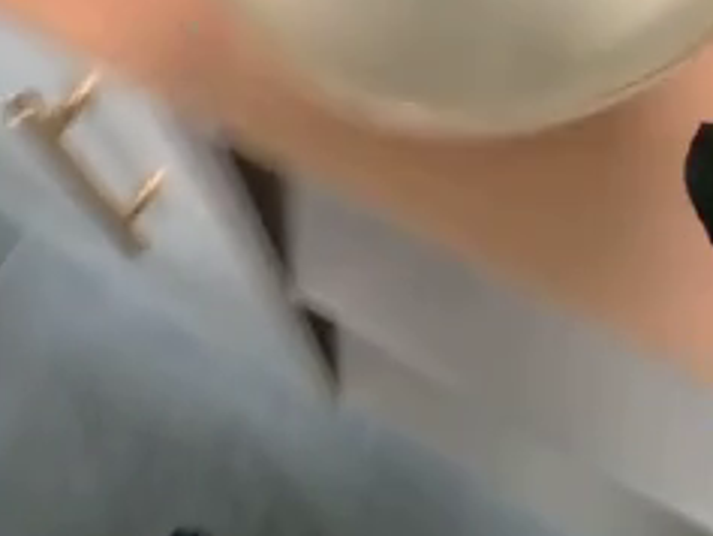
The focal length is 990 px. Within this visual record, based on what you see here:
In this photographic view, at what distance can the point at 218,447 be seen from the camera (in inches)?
37.32

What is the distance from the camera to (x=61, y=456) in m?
0.973

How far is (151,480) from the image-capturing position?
95.3 cm

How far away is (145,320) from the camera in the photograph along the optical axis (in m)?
0.985

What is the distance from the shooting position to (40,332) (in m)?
1.003
